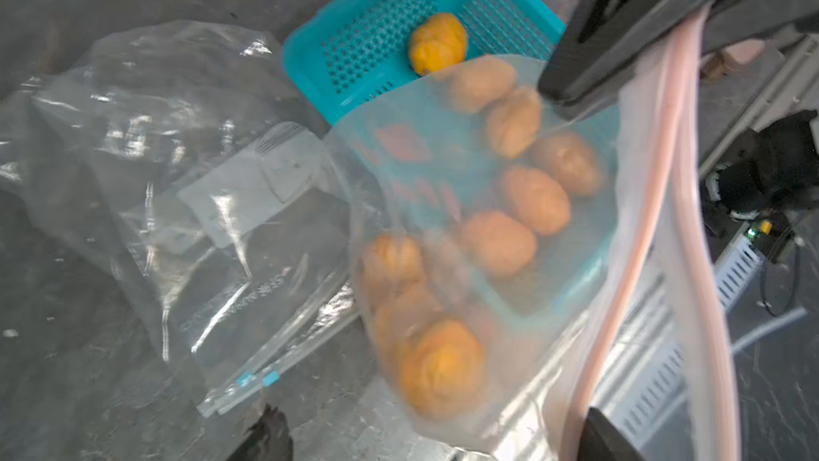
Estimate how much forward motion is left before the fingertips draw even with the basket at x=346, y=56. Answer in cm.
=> ~41.8 centimetres.
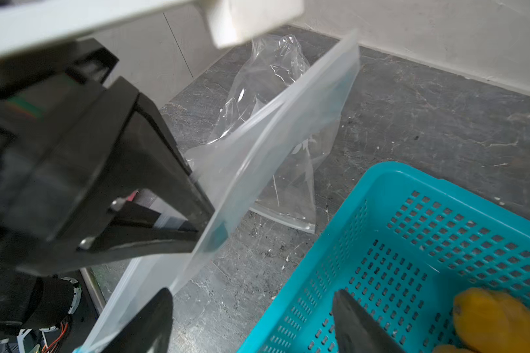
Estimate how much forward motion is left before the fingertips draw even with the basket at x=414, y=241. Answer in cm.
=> ~15.4 centimetres.
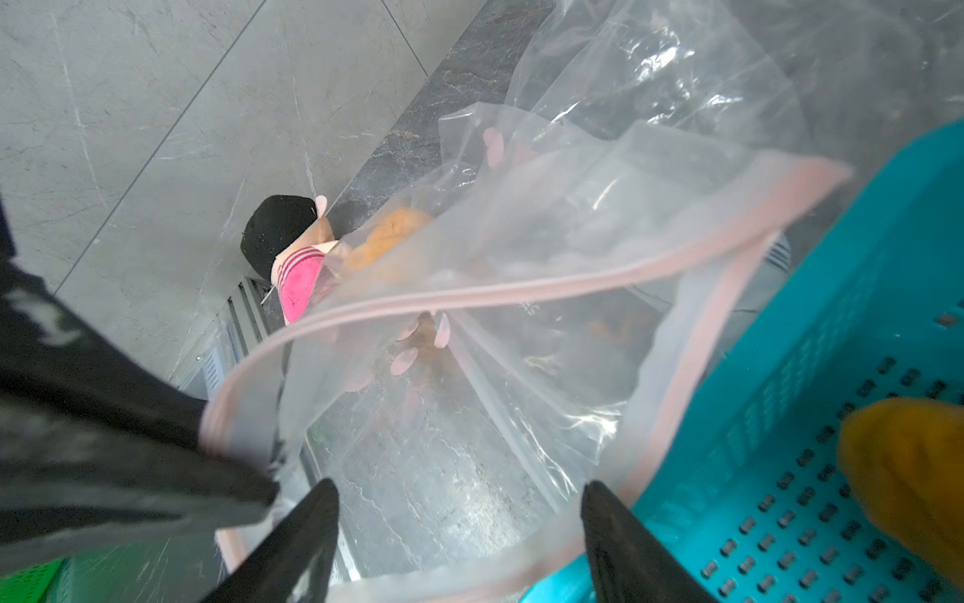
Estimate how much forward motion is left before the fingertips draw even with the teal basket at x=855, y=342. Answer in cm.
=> ~9.0 centimetres.
